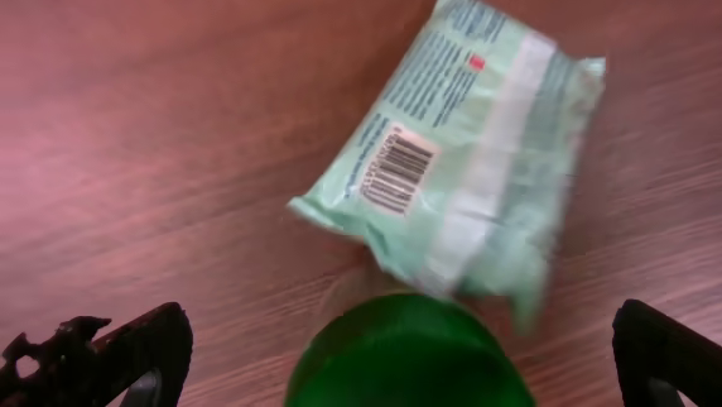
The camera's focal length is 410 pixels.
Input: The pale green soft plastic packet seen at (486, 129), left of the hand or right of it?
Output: right
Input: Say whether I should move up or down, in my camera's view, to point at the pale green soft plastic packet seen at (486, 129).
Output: up
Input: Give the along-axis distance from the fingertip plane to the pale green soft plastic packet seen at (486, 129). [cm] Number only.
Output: 7.3
